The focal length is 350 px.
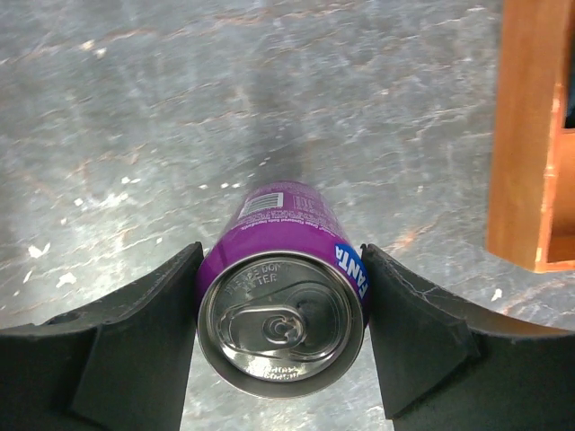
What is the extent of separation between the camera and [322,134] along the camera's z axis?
0.23m

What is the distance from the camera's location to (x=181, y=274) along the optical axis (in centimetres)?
11.1

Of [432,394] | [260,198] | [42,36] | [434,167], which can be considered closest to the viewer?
[432,394]

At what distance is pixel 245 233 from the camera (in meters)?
0.12

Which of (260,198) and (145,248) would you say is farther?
(145,248)

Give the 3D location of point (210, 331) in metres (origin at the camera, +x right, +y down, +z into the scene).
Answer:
(-0.026, 0.039, 0.117)

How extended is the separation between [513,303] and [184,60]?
303mm

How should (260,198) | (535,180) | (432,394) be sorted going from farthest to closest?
1. (535,180)
2. (260,198)
3. (432,394)

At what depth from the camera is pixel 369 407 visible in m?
0.28

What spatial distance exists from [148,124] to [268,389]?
0.17 m

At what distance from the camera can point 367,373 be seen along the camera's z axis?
27.3cm

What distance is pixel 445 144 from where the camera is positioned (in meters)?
0.24

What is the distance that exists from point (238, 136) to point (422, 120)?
0.12 m

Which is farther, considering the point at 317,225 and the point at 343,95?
the point at 343,95

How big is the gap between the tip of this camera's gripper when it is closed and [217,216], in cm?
9.3

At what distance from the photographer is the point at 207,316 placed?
0.12 m

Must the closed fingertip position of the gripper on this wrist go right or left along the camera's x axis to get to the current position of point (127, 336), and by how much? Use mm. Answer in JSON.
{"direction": "left", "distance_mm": 32}

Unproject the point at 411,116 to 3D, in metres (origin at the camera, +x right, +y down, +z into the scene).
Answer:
(0.084, -0.068, 0.237)

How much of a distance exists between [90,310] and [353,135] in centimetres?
19.2

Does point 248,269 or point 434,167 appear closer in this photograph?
point 248,269

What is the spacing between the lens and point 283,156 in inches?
9.00

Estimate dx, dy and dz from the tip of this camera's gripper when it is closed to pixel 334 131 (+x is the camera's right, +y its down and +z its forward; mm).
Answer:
(33, -73, 81)

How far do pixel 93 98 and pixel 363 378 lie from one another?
271mm

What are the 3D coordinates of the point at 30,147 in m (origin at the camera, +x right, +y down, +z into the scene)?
(-0.151, -0.040, 0.204)

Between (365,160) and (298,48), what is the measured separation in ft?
0.27

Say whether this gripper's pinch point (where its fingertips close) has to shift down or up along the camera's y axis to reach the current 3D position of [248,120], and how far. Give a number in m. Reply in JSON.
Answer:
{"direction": "up", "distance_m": 0.077}

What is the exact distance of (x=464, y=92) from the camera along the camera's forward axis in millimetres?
239
